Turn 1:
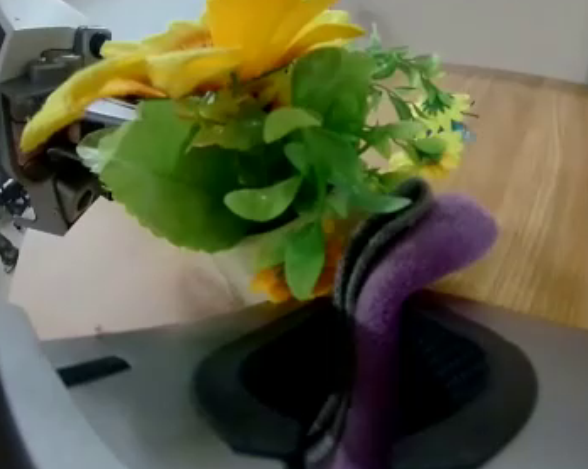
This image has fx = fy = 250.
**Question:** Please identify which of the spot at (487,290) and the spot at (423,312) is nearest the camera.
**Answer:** spot at (423,312)

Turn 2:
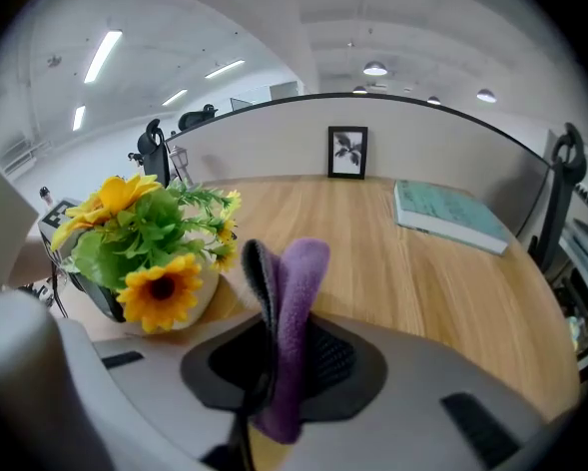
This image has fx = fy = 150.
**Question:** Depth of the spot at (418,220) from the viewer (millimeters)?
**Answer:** 218

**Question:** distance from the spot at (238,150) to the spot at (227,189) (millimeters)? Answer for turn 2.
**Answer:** 159

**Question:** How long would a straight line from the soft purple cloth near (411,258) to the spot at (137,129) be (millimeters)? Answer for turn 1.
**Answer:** 112

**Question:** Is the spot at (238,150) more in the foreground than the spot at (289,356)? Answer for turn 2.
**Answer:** no

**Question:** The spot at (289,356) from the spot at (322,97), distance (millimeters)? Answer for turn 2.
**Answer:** 539

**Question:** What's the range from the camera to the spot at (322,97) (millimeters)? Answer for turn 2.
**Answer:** 333

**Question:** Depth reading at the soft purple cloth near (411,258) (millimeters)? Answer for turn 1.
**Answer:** 85

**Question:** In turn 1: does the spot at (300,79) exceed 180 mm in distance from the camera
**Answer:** no

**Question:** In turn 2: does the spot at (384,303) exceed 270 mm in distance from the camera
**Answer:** no

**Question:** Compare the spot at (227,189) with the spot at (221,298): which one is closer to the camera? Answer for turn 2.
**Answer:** spot at (221,298)

